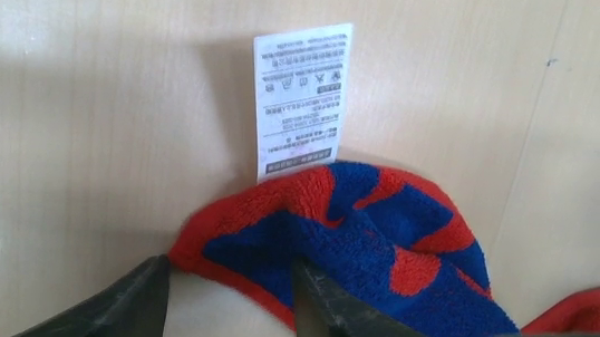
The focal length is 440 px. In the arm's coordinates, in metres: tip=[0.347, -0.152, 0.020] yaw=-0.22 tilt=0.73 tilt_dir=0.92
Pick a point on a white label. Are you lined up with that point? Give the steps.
White label: at (308, 138)
Spot straight below the gripper: (229, 265)
Gap right in the picture: about 0.029 m
Gap up in the picture: about 0.042 m
Picture right, in the arm's axes = (cos(yaw), sin(yaw)) = (cos(-0.22), sin(-0.22)) = (0.976, -0.218)
Picture up, in the arm's axes = (-sin(yaw), cos(yaw)) = (0.218, 0.976)
Move = gap right * picture right + gap up * picture up = 0.029 * (0.976, -0.218) + 0.042 * (0.218, 0.976) = (0.037, 0.035) m
Goal = tip + move = (0.347, -0.152) + (0.037, 0.035) = (0.384, -0.117) m
Distance to move = sqrt(0.037^2 + 0.035^2) = 0.051 m
Lined up (within 0.02 m)? 0.051 >= 0.02, so no
